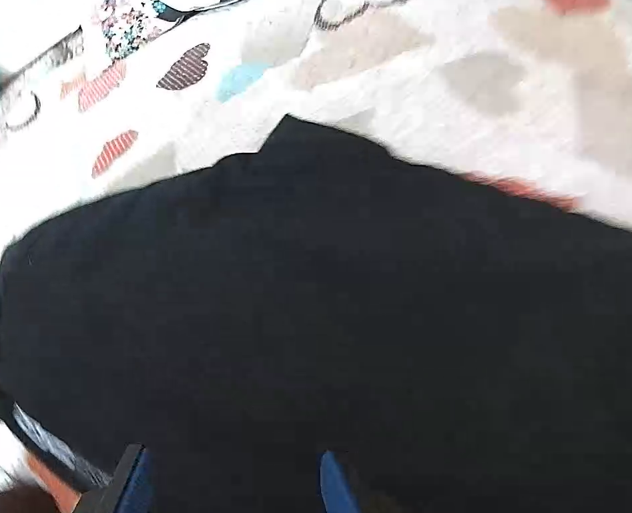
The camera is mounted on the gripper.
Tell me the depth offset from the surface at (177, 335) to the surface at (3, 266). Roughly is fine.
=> Around 82 millimeters deeper.
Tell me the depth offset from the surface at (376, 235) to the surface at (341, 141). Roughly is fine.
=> Around 29 millimeters deeper.
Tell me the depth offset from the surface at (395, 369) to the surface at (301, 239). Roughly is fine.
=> Around 39 millimeters deeper.
